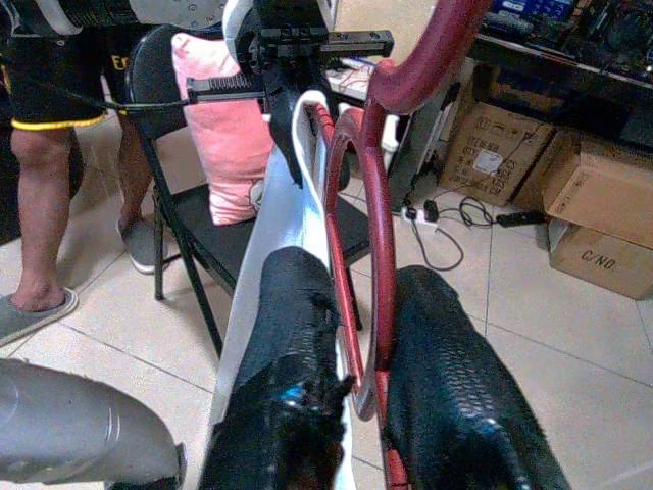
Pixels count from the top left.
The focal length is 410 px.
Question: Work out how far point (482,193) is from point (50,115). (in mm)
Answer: 1383 millimetres.

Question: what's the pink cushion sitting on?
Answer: a black folding chair

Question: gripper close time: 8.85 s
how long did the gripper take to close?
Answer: The gripper took 8.85 s to close.

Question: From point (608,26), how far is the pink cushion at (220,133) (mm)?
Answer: 1151 millimetres.

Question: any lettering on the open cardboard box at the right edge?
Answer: Yes, it has C/NO. printed on its side.

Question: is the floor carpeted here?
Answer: no, it's tiled

